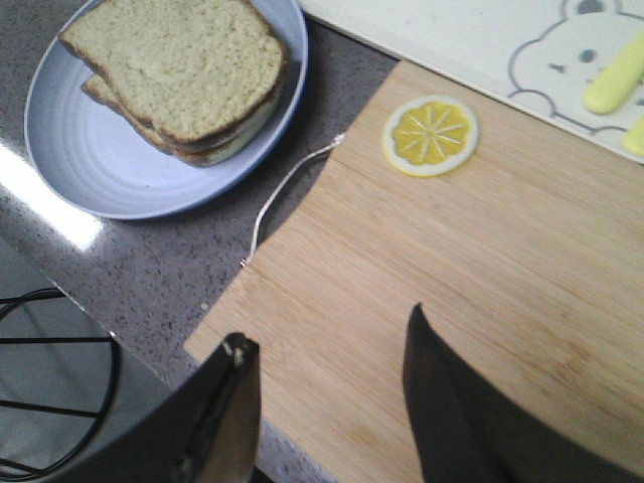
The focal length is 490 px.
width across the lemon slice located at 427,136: 59 mm
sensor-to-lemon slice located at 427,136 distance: 311 mm
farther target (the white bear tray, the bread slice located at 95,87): the bread slice
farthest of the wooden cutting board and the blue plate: the blue plate
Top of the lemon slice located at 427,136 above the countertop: 19 mm
